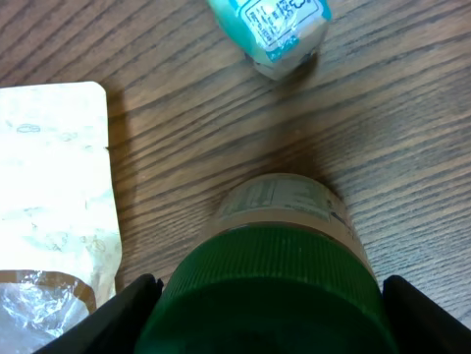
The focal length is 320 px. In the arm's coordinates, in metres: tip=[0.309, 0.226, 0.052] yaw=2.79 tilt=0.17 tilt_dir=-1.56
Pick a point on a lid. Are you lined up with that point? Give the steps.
Lid: at (272, 291)
Spot straight below the gripper: (287, 215)
Gap right in the image ~ 0.001 m
Gap up in the image ~ 0.021 m, ignoring height (the point only appears below the landing spot because of the viewpoint)
Image right, in the arm's axes = (cos(yaw), sin(yaw)) = (cos(2.79), sin(2.79)) = (-0.939, 0.344)
Image up, in the arm's axes = (-sin(yaw), cos(yaw)) = (-0.344, -0.939)
Move = gap right * image right + gap up * image up = 0.001 * (-0.939, 0.344) + 0.021 * (-0.344, -0.939) = (-0.008, -0.019) m
Target = tip + move = (0.309, 0.226) + (-0.008, -0.019) = (0.301, 0.207) m
Distance to move = sqrt((-0.008)**2 + (-0.019)**2) = 0.021 m
Lined up (within 0.02 m)? 0.021 >= 0.02, so no
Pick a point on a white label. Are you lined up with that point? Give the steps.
White label: at (274, 18)
Spot straight below the gripper: (287, 215)
Gap right in the image ~ -0.002 m
Gap up in the image ~ 0.076 m
Image right, in the arm's axes = (cos(yaw), sin(yaw)) = (cos(2.79), sin(2.79)) = (-0.939, 0.344)
Image up, in the arm's axes = (-sin(yaw), cos(yaw)) = (-0.344, -0.939)
Move = gap right * image right + gap up * image up = -0.002 * (-0.939, 0.344) + 0.076 * (-0.344, -0.939) = (-0.024, -0.072) m
Target = tip + move = (0.309, 0.226) + (-0.024, -0.072) = (0.285, 0.154) m
Distance to move = sqrt((-0.024)**2 + (-0.072)**2) = 0.076 m
Lined up (within 0.02 m)? 0.076 >= 0.02, so no
